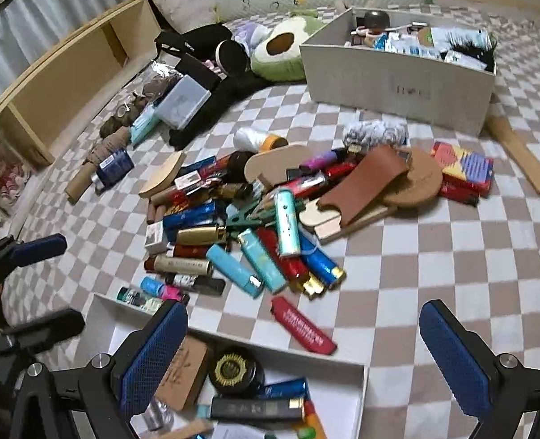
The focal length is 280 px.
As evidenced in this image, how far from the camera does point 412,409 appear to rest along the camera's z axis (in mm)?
167

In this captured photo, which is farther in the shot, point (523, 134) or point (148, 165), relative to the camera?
point (148, 165)

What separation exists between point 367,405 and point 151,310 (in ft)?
0.832

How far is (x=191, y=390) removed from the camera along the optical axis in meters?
0.208

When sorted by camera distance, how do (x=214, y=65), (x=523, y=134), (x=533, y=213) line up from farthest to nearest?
(x=214, y=65)
(x=523, y=134)
(x=533, y=213)

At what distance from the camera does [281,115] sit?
0.465m

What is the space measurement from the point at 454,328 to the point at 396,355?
15.9 centimetres

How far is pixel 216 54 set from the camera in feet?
1.704

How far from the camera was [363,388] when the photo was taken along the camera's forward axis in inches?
6.65

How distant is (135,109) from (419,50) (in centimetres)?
60.2

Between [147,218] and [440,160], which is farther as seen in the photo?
[147,218]

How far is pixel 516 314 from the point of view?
0.173 m

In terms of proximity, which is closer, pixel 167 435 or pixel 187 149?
pixel 167 435

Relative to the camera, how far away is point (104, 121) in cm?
67.7

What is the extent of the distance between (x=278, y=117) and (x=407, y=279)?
0.347 metres

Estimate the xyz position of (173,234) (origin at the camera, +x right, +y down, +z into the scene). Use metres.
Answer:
(-0.133, 0.020, 0.362)

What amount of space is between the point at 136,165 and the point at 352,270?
1.518 feet

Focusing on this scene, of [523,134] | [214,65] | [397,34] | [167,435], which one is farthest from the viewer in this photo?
[214,65]

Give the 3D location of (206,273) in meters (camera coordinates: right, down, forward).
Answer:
(-0.073, 0.061, 0.304)

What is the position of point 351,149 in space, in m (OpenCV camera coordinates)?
(0.100, -0.088, 0.327)

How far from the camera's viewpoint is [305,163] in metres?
0.318

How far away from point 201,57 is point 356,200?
610 millimetres

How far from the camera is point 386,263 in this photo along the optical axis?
10.10 inches
